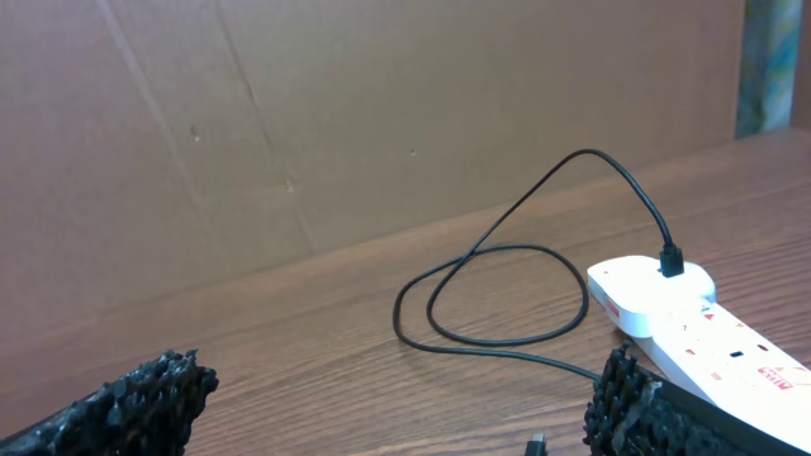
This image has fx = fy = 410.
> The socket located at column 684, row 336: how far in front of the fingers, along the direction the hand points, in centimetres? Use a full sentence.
Along the gripper's pointing direction, the socket located at column 684, row 336 lies ahead of the fingertips by 15.5 cm.
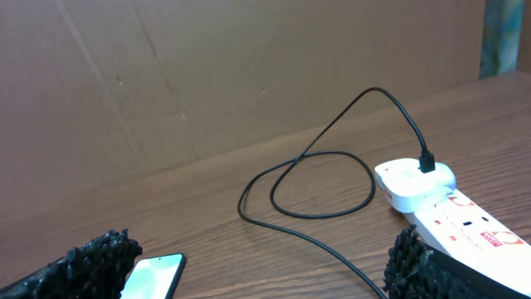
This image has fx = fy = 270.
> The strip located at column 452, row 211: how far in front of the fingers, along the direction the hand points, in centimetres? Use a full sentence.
Along the gripper's pointing direction, the strip located at column 452, row 211 lies ahead of the fingertips by 15.3 cm.
